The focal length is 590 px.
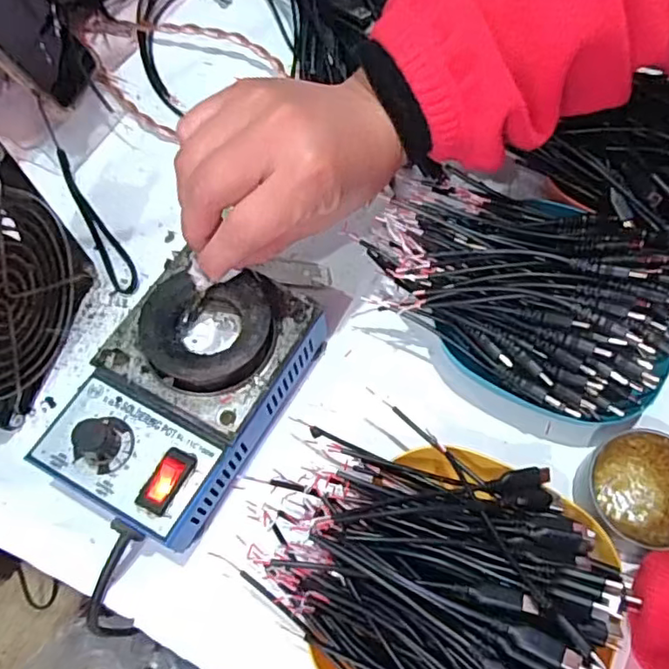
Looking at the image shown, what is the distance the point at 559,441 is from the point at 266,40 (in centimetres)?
39.1

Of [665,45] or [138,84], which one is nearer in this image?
[665,45]

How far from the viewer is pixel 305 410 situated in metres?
0.354

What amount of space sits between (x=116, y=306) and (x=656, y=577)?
0.344 meters

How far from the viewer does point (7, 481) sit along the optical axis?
1.119ft

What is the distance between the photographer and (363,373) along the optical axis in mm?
366

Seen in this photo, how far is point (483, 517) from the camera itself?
27.4 centimetres

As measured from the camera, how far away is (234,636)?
0.987 feet

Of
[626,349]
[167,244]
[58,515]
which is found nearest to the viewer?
[626,349]

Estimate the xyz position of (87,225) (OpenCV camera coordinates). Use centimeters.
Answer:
(-16.8, -7.4, 42.4)

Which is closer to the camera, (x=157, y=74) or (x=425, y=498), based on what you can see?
(x=425, y=498)

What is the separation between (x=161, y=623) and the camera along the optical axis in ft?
1.010

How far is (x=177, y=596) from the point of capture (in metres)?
0.311

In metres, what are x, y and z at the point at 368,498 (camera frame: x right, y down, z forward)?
(0.017, 0.081, 0.282)

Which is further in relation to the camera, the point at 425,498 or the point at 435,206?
the point at 435,206

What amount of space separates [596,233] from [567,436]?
0.391ft

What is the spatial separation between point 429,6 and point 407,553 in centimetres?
25.9

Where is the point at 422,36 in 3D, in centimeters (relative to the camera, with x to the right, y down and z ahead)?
(4.4, -14.3, 29.2)

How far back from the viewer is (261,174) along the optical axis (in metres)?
0.270

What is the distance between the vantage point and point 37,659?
0.619m

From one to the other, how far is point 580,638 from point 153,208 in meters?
0.370

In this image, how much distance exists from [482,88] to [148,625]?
0.321m

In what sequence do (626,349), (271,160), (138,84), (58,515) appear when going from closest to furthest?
1. (271,160)
2. (626,349)
3. (58,515)
4. (138,84)
